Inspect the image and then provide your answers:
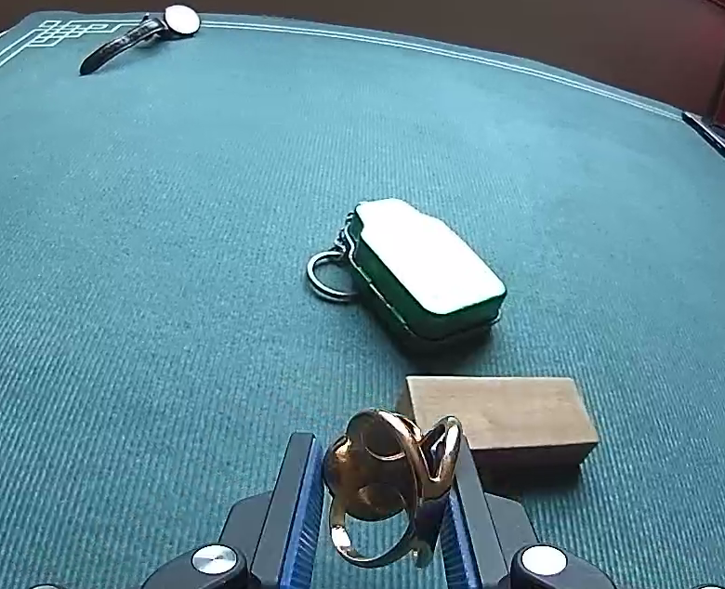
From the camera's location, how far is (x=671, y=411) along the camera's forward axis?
199 millimetres

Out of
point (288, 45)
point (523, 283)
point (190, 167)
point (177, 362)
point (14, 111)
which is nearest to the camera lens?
point (177, 362)

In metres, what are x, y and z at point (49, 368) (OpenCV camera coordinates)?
(-0.103, 0.024, 0.167)

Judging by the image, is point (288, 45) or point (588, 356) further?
point (288, 45)

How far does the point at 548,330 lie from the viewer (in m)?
0.22

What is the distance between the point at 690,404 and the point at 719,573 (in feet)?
0.25

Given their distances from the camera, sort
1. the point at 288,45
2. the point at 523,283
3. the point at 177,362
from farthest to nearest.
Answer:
the point at 288,45
the point at 523,283
the point at 177,362

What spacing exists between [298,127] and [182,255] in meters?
0.13

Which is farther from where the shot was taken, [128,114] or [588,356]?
[128,114]

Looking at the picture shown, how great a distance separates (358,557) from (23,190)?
0.23 metres

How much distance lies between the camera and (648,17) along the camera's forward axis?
0.61 meters

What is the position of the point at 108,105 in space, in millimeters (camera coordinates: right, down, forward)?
(-153, -113, 307)

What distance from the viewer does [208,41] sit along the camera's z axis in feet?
1.34

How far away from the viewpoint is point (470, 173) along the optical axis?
304 millimetres

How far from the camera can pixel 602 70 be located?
0.66m

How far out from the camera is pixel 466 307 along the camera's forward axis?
19.3 cm

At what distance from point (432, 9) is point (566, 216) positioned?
445mm

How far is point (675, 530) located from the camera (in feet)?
0.52

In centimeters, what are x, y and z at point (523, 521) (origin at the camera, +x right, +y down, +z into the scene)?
(2.7, 3.8, 8.9)

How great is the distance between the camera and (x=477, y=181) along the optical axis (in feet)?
0.98

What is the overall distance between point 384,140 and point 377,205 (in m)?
0.10

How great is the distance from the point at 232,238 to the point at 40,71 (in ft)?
0.82

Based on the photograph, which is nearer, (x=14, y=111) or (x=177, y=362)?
(x=177, y=362)
